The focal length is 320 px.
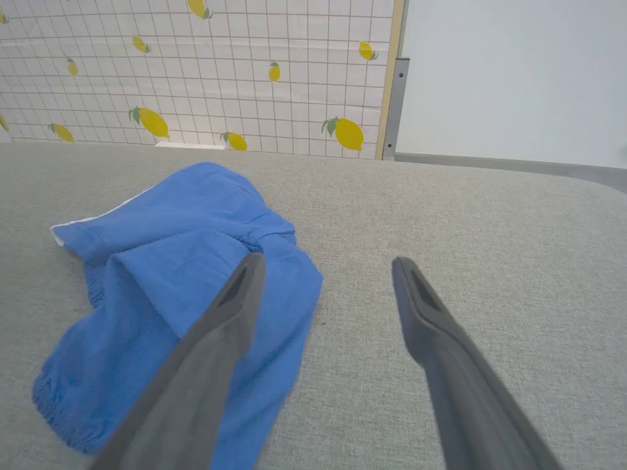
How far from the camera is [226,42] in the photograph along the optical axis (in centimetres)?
80.2

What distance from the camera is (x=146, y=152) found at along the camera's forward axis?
1.461 feet

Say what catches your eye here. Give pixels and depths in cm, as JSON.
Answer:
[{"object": "lemon-print screen", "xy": [191, 64], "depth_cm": 84.7}, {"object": "garment", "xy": [178, 260], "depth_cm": 16.6}]

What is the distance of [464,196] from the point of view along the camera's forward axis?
362mm

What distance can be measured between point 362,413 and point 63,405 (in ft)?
0.493

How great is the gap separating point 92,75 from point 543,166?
56.49 inches

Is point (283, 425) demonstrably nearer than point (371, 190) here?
Yes

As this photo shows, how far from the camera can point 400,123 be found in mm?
1049

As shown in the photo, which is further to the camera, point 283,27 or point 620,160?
point 620,160

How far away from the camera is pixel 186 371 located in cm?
6.5

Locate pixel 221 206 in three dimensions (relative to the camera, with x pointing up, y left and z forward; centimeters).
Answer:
(2.2, 7.1, 25.0)

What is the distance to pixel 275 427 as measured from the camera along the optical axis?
0.177 meters

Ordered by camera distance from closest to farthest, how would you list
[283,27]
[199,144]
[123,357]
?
[123,357] → [283,27] → [199,144]

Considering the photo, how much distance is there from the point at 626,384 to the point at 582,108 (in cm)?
107.8

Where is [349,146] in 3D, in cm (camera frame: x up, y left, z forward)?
(25.7, -10.6, 93.4)

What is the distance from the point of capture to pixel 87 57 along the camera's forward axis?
86.5cm

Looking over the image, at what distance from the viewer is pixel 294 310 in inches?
7.62

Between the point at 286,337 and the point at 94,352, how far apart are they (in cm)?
9.7
